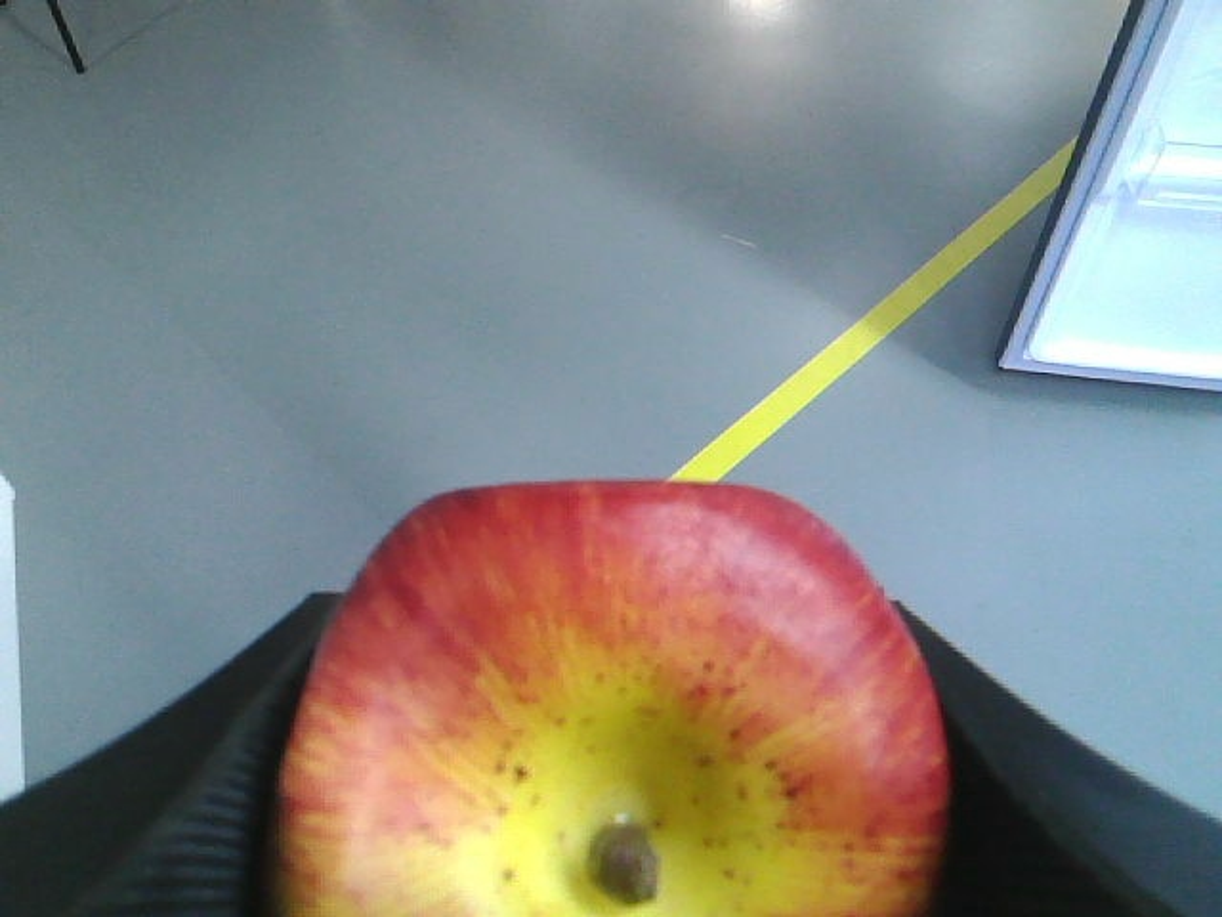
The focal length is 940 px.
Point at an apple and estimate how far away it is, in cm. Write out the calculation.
Location: (592, 696)
Opposite edges: (300, 699), (936, 699)
Size in pixels = 936 − 300 = 636 px
Physical size ≈ 6.1 cm
Distance = focal length × physical size / size in pixels = 940 × 6.1 / 636 = 9.0 cm
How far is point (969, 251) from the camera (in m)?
1.638
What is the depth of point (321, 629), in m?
0.099
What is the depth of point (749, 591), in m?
0.093
